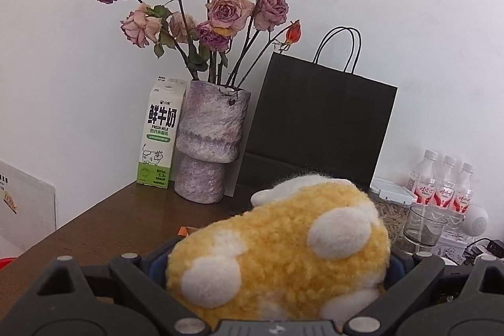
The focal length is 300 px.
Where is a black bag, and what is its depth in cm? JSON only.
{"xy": [316, 129], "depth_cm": 55.9}
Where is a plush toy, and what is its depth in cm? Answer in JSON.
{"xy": [280, 267], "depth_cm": 9.7}
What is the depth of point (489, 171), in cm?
66.6
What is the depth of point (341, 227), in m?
0.099
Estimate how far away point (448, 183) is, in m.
0.638
